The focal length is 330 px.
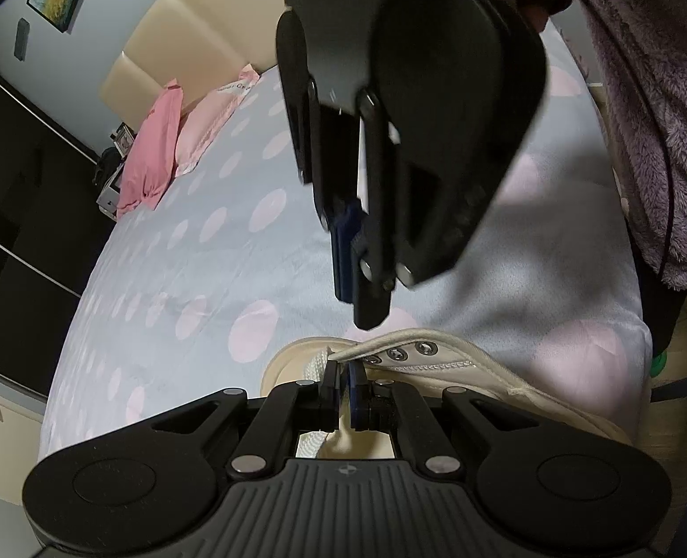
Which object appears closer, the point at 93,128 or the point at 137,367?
the point at 137,367

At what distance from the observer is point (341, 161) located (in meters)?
0.139

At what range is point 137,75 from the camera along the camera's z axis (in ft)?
3.386

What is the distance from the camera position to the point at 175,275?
1.768 ft

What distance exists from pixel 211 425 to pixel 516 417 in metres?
0.078

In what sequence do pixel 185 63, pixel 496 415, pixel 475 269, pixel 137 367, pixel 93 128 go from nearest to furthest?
pixel 496 415 < pixel 475 269 < pixel 137 367 < pixel 185 63 < pixel 93 128

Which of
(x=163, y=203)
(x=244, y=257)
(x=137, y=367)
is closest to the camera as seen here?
(x=244, y=257)

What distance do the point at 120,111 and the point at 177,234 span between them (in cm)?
126.6

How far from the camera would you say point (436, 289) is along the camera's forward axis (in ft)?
0.812

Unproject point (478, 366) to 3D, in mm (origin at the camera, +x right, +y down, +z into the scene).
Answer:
(63, 40, 141)

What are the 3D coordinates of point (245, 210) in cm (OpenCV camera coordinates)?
(-15.1, -10.6, 48.8)

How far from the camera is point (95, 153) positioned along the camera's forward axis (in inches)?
70.32

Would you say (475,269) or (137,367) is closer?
(475,269)

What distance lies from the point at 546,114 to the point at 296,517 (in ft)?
1.222

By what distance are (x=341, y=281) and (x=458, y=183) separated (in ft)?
0.328

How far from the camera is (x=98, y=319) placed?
0.780m

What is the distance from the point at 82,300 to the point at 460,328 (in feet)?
4.965

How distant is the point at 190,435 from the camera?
6.5 centimetres

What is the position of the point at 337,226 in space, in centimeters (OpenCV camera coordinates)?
(-0.3, -2.3, 14.8)

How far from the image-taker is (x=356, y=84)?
0.084 metres

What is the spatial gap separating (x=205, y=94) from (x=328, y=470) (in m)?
1.423

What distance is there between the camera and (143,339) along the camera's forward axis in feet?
1.643

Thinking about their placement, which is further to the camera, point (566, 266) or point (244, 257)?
point (244, 257)
